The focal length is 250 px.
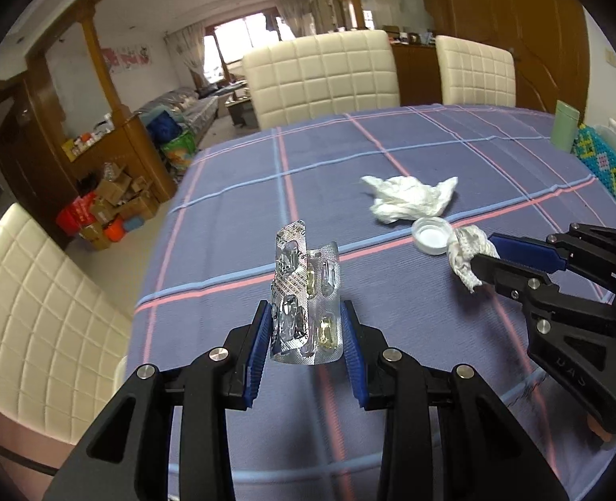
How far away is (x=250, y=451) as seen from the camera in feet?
0.391

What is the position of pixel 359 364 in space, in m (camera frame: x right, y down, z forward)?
(0.017, 0.038, 0.074)

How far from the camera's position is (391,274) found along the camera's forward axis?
194 mm

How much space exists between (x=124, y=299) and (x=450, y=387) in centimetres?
177.8

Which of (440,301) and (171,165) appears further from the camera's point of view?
(171,165)

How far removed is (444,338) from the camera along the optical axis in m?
0.148

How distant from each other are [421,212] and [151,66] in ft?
16.782

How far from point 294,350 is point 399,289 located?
0.372 ft

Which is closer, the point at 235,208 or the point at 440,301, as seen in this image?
the point at 440,301

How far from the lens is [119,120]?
4.531ft

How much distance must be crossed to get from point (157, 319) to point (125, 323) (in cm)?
44.7

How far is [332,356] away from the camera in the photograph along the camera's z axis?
0.107 m

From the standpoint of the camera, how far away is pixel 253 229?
0.861 ft

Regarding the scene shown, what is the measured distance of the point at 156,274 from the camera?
9.72 inches

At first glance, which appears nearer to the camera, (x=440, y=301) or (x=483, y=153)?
(x=440, y=301)

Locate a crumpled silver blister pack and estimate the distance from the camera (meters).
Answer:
(306, 305), 0.109 meters

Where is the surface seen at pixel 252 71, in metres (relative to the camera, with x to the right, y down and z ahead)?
(-0.135, -0.436, 0.475)

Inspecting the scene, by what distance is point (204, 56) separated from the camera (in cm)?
384.8

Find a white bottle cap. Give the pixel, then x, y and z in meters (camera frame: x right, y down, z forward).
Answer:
[430,235], at (0.112, -0.013, 0.205)
